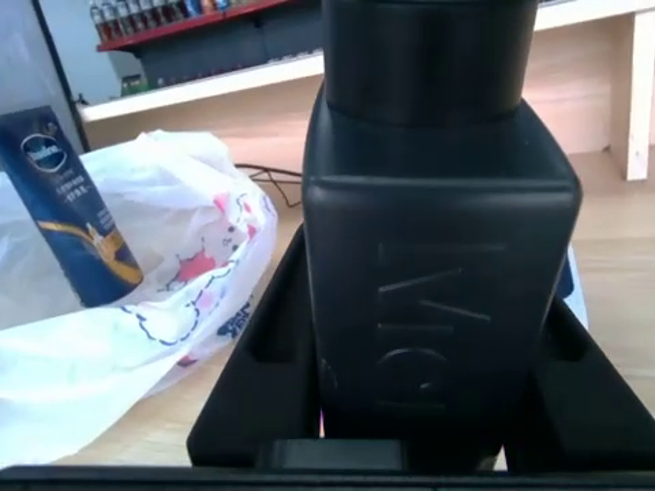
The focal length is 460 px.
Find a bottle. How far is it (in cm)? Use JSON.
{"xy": [440, 273], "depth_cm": 6.2}
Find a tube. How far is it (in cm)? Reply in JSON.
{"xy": [64, 205], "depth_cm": 36.6}
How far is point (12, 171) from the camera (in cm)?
33.7
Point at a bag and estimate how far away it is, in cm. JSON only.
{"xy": [139, 314], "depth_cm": 30.5}
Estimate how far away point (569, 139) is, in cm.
54.1
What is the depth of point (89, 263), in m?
0.382
